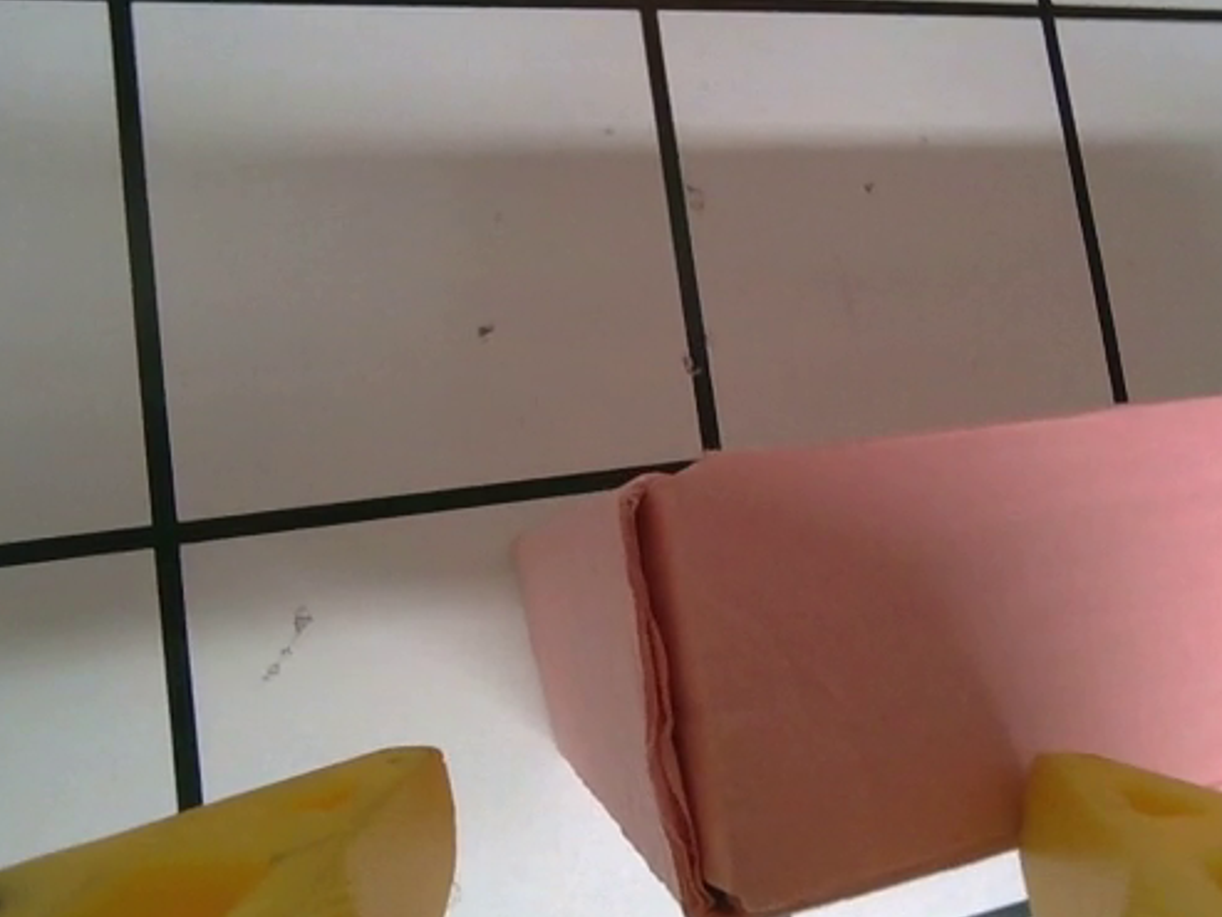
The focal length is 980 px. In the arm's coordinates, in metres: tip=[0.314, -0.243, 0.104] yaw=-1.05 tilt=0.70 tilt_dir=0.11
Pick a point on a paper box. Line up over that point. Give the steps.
Paper box: at (814, 658)
Spot straight below the gripper: (738, 798)
Offset right in the picture ≈ 0.004 m
Offset up in the picture ≈ 0.014 m
Picture right, in the arm's axes = (cos(yaw), sin(yaw)) = (cos(-1.05), sin(-1.05)) = (0.498, -0.867)
Picture up, in the arm's axes = (-sin(yaw), cos(yaw)) = (0.867, 0.498)
Move = offset right × picture right + offset up × picture up = 0.004 × (0.498, -0.867) + 0.014 × (0.867, 0.498) = (0.014, 0.004) m
New position = tip + move = (0.314, -0.243) + (0.014, 0.004) = (0.328, -0.239) m
Length of the move = √(0.014² + 0.004²) = 0.015 m
Already lined up (within 0.02 m)? 0.015 < 0.02, so yes
